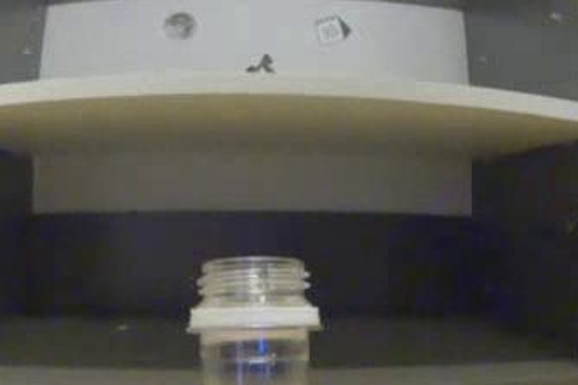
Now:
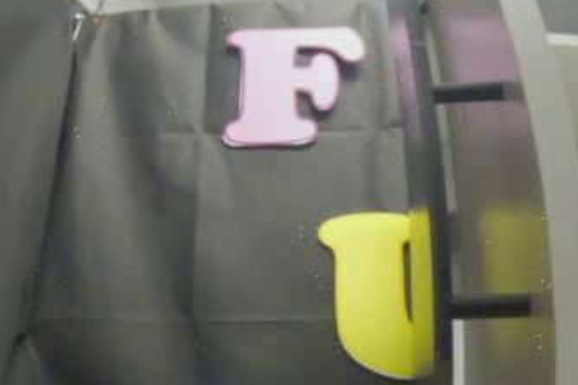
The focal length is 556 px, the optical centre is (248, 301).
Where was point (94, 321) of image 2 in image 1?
out of view
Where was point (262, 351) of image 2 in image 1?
hidden
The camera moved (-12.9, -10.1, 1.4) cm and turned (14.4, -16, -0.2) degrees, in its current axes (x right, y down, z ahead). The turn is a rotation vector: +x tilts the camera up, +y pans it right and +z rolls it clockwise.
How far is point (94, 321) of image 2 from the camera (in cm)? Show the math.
Match in image 1: out of view, so can't triangulate
Depth by eye: about 72.5 cm
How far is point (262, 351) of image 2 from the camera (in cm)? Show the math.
Match in image 1: hidden, so can't triangulate
Depth by eye: about 69.7 cm
